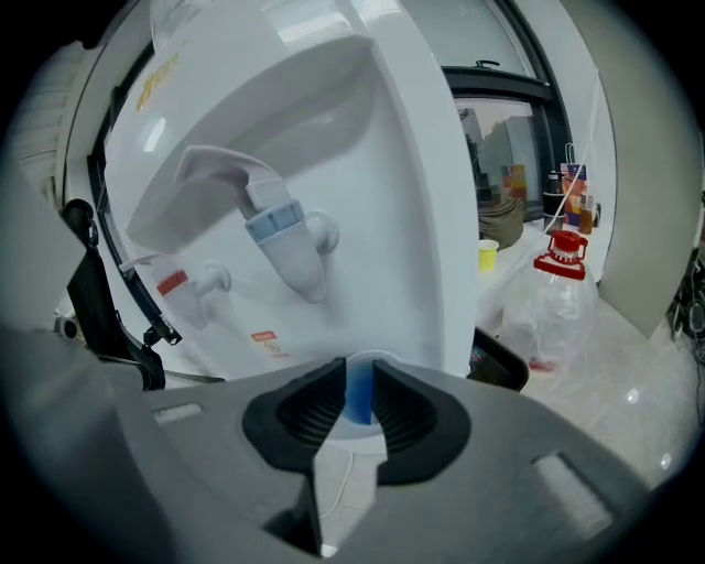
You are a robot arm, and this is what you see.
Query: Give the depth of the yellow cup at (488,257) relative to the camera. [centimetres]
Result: 42.1 centimetres
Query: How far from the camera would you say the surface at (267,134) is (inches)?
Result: 2.7 inches
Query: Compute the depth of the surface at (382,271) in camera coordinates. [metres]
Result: 0.116 metres
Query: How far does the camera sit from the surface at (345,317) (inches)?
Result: 5.6 inches
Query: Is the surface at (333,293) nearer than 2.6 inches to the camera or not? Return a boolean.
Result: false
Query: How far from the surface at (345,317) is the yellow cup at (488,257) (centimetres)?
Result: 50.2 centimetres
